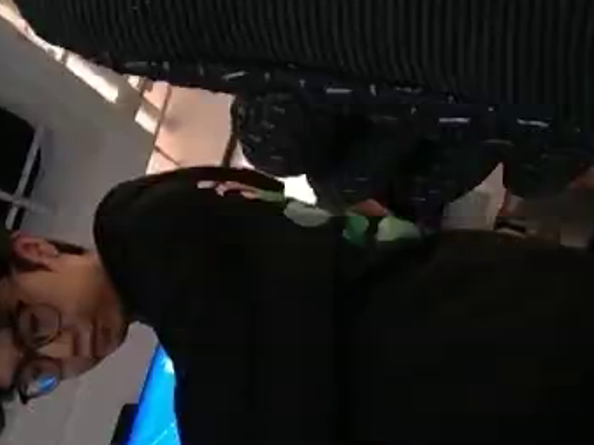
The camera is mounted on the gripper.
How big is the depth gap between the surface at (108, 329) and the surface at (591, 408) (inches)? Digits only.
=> 6.0
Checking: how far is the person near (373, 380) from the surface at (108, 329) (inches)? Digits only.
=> 11.4
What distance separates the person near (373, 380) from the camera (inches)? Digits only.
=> 24.2
